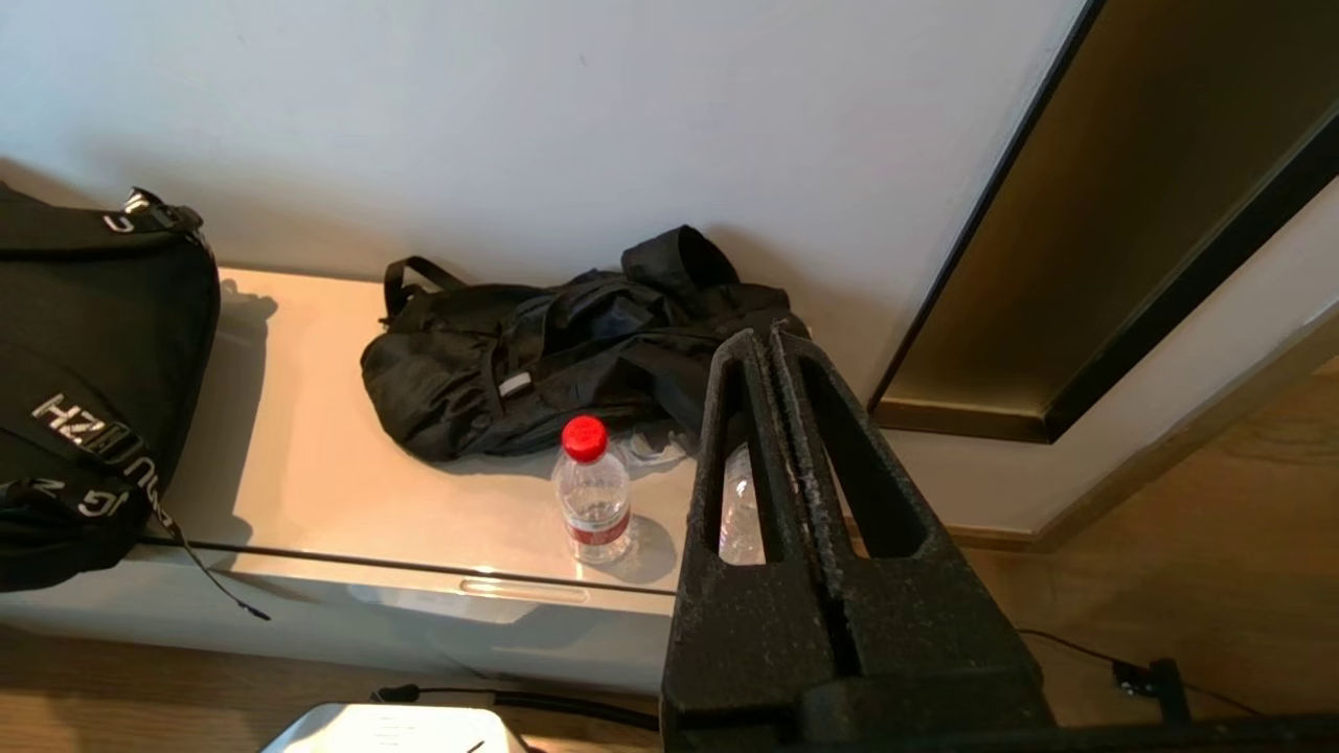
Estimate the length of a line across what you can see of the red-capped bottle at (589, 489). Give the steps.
True span ≈ 5.8 cm
Edges: (558, 498), (628, 479)
Span in pixels = √((628 - 558)² + (498 - 479)²) = 73 px
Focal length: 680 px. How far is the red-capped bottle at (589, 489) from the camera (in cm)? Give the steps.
Distance = focal length · true span / span in pixels = 680 · 5.8 / 73 = 54.0 cm
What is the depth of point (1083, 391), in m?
0.951
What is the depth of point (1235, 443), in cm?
167.3
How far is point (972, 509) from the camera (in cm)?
133.8
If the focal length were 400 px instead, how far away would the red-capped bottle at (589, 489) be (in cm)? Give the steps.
Distance = focal length · true span / span in pixels = 400 · 5.8 / 73 = 31.8 cm
